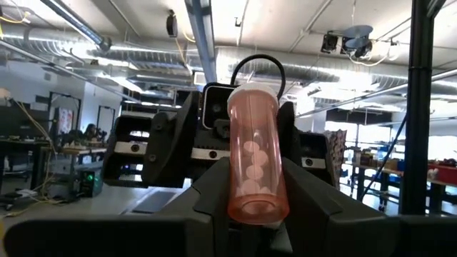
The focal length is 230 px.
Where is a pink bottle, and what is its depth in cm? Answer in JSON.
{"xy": [258, 200], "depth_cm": 8.2}
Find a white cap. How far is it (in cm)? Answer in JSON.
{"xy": [253, 86], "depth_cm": 11.8}
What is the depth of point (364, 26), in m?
3.085
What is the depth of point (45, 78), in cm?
448.1
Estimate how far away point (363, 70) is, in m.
3.892
